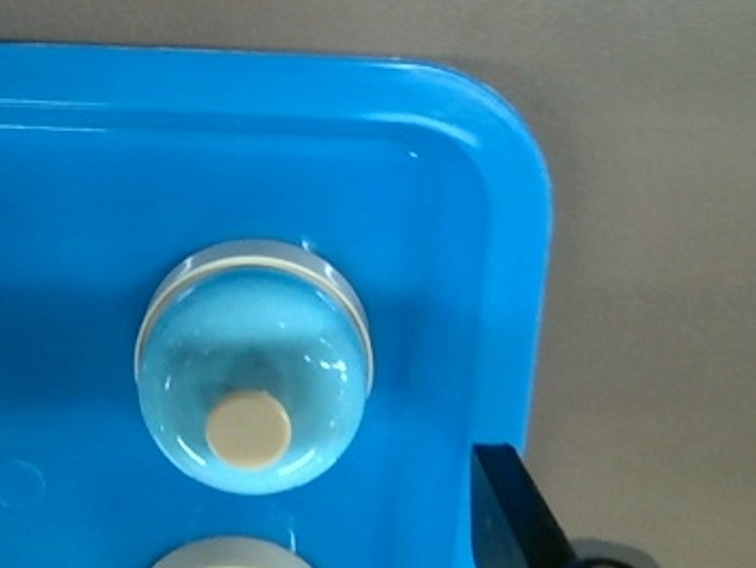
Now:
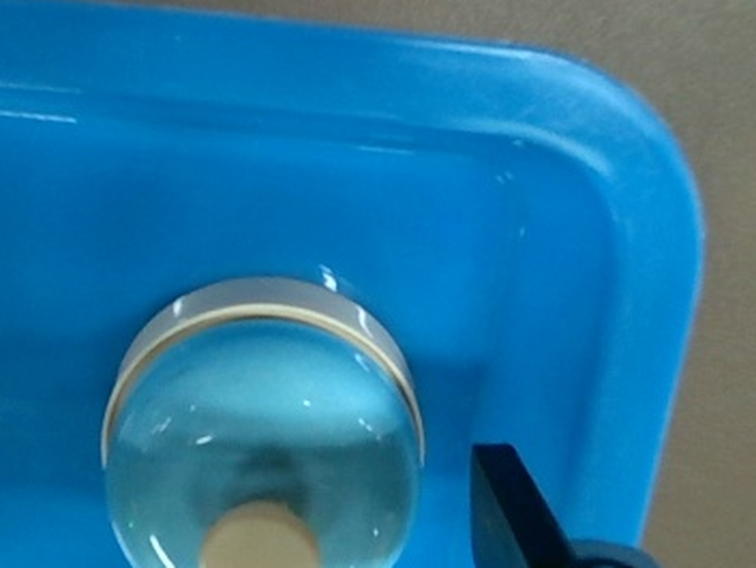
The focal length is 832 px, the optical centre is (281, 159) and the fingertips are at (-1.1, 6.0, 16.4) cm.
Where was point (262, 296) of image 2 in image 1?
[247, 252]
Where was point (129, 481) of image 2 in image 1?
[154, 386]
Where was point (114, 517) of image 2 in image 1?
[145, 413]
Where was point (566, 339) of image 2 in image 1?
[465, 270]
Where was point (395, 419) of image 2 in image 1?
[344, 332]
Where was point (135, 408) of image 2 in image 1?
[157, 334]
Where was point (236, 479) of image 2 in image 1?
[229, 375]
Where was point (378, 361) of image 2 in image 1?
[334, 295]
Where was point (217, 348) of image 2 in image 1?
[214, 288]
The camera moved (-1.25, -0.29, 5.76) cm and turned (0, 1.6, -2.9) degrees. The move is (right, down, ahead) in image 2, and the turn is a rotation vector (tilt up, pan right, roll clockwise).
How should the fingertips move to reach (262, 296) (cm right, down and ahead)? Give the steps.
Match in image 1: (247, 252)
Lens distortion: small
Corrected for the turn = (247, 252) rotated by (0, -1.6, 2.9) degrees = (219, 250)
Disparity in y = 250 − 296 = -46 px
Pixels from centre = 250 − 159 = 91 px
Depth = (focal length × move down − pixels from centre × move ahead) / disparity = (832 × (-0.29) − 91 × 5.76) / (-46) = (-241.28 − 524.16) / (-46) = -765.44 / (-46) = 16.6 cm
Right of the camera = (x − centre x) × depth / focal length = (262 − 281) × 16.6 / 832 = -0.4 cm
Down from the camera = (y − centre y) × depth / focal length = (296 − 159) × 16.6 / 832 = 2.7 cm
Offset = (right, down, depth) − fingertips = (-0.4, 2.7, 16.6) − (-1.1, 6.0, 16.4) = (0.7, -3.3, 0.2) cm
Is that point where the fingertips would close? no
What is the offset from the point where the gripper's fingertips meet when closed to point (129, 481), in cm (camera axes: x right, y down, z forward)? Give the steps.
Match in image 1: (154, 386)
Lens distortion: small
Corrected for the turn = (154, 386) rotated by (0, -1.6, 2.9) degrees = (119, 380)
Disparity in y = 380 − 481 = -101 px
Pixels from centre = 380 − 159 = 221 px
Depth = (focal length × move down − pixels from centre × move ahead) / disparity = (832 × (-0.29) − 221 × 5.76) / (-101) = (-241.28 − 1272.96) / (-101) = -1514.24 / (-101) = 15.0 cm
Right of the camera = (x − centre x) × depth / focal length = (129 − 281) × 15.0 / 832 = -2.7 cm
Down from the camera = (y − centre y) × depth / focal length = (481 − 159) × 15.0 / 832 = 5.8 cm
Offset = (right, down, depth) − fingertips = (-2.7, 5.8, 15.0) − (-1.1, 6.0, 16.4) = (-1.6, -0.2, -1.4) cm
Is that point where the fingertips would close? yes
